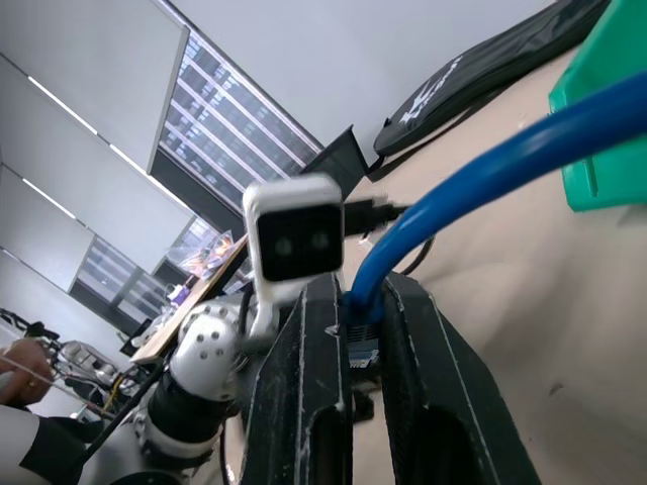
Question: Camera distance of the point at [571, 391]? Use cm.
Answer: 16.8 cm

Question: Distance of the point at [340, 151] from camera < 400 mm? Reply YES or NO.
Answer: NO

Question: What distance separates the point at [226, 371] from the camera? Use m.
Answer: 0.277 m

